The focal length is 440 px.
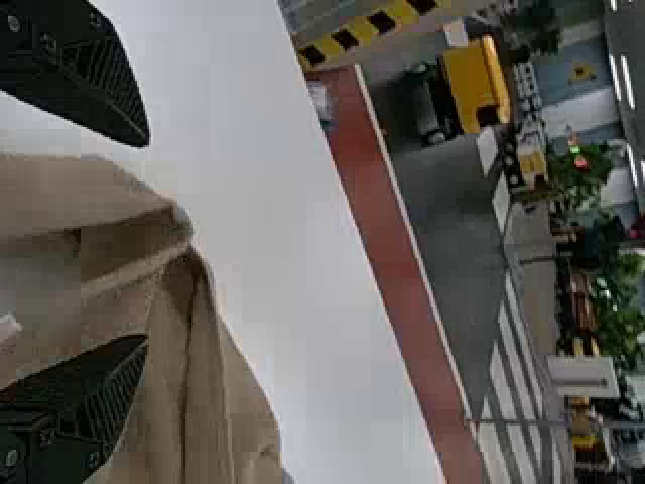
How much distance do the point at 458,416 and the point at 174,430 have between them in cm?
357.3

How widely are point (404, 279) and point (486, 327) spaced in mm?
2226

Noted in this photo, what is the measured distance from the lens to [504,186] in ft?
26.322

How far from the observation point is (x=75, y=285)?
0.926 ft

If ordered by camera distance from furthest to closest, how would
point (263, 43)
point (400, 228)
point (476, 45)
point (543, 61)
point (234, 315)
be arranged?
point (543, 61), point (476, 45), point (400, 228), point (263, 43), point (234, 315)

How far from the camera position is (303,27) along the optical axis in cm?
209.8

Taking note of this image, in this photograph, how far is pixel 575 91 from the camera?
12329 millimetres

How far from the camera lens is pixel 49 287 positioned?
267mm

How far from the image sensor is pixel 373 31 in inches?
79.08

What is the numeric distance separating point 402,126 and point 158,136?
136.57 inches

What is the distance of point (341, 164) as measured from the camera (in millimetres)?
2502

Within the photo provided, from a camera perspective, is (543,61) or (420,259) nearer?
(420,259)

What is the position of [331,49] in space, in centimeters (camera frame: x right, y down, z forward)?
(4.3, -94.1, 212.3)

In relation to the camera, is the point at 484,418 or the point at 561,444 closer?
the point at 484,418

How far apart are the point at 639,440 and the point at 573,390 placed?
363.9cm

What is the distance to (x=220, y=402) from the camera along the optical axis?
332 mm

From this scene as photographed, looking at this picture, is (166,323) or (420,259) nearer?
(166,323)

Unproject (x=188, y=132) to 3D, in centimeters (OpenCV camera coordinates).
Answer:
(-12.1, -9.9, 39.1)

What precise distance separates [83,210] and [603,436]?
9.564 meters

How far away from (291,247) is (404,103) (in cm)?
360.4

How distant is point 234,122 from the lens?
451mm

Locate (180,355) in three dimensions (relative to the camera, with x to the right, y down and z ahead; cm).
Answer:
(-10.8, 8.7, 33.0)

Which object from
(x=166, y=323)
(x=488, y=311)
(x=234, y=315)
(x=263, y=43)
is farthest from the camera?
(x=488, y=311)
